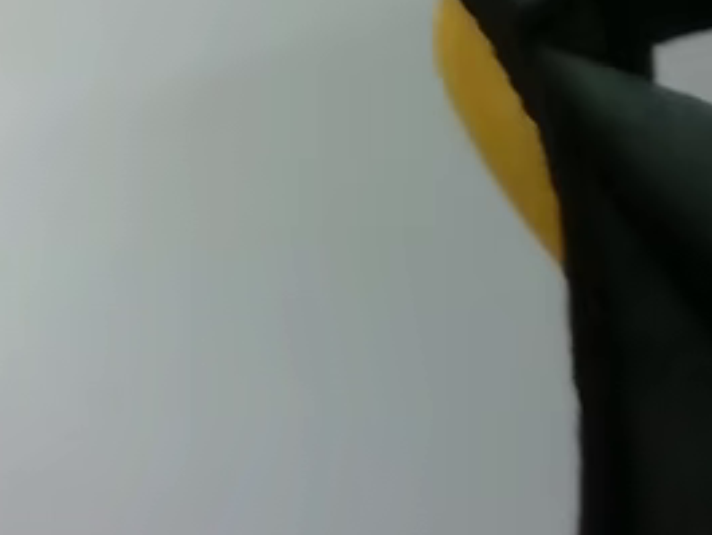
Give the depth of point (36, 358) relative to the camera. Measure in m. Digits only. 0.617
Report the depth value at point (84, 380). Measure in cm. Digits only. 61.1
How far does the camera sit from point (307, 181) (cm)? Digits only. 64.4
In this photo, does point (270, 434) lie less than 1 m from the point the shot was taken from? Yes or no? yes
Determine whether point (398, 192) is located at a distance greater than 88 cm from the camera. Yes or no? no
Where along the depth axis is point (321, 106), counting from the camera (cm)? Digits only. 66.2
